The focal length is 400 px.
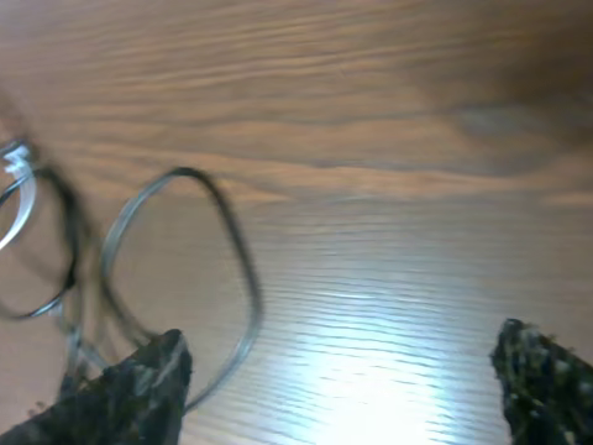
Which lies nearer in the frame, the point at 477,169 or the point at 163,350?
the point at 163,350

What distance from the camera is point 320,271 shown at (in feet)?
0.805

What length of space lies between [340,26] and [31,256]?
1.032ft

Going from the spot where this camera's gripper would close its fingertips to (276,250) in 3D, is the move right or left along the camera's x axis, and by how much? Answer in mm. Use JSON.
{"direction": "left", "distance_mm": 21}

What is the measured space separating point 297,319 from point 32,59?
0.309 meters

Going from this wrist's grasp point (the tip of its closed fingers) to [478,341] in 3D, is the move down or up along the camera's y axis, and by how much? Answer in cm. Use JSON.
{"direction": "down", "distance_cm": 3.0}

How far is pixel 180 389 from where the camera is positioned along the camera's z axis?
9.5cm

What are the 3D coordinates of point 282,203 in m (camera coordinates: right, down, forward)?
(-0.008, -0.012, 0.255)

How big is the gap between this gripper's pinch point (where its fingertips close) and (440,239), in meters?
0.141

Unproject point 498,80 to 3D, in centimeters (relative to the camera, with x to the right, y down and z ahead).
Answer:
(10.5, -7.4, 19.8)

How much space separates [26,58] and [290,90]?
25.1 centimetres

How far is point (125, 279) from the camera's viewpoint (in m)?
0.314

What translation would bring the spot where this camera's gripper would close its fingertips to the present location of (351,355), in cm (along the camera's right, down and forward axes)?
(2.5, 4.5, 14.4)

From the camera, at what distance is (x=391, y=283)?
8.92 inches

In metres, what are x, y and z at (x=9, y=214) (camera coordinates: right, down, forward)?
(-0.248, -0.007, 0.369)

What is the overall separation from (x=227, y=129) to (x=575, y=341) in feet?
0.772

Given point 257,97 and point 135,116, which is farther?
point 135,116

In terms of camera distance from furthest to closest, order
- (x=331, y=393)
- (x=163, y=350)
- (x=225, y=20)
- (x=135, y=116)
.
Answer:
(x=135, y=116)
(x=225, y=20)
(x=331, y=393)
(x=163, y=350)

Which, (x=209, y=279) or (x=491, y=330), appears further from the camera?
(x=209, y=279)

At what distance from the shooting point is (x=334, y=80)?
0.778 ft

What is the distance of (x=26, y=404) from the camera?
0.370m

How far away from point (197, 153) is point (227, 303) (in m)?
0.104

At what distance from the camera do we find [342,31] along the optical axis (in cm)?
23.4

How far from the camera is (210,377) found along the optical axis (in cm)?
28.4

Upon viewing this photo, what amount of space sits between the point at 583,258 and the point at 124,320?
0.307m

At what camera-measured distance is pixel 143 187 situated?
0.303m

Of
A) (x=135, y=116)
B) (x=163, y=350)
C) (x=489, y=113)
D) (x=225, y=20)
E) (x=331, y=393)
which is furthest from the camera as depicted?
(x=135, y=116)
